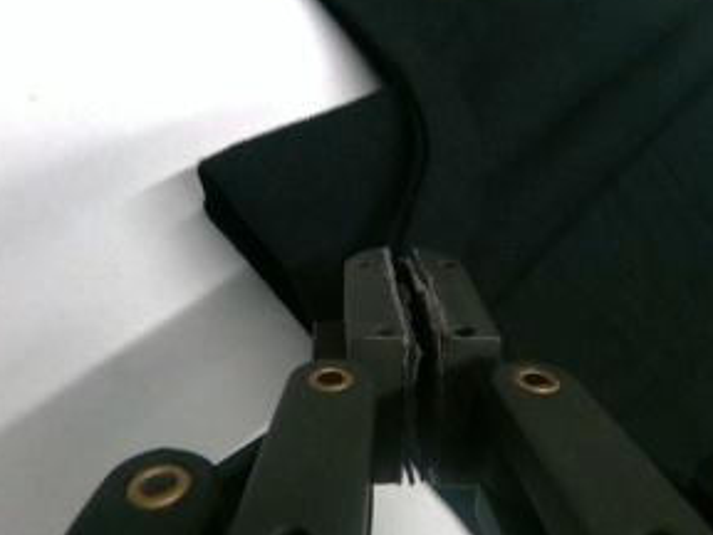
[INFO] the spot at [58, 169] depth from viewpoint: 127 millimetres
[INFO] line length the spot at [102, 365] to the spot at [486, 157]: 135 millimetres
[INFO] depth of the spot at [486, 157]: 185 millimetres
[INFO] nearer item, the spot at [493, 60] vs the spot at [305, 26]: the spot at [305, 26]
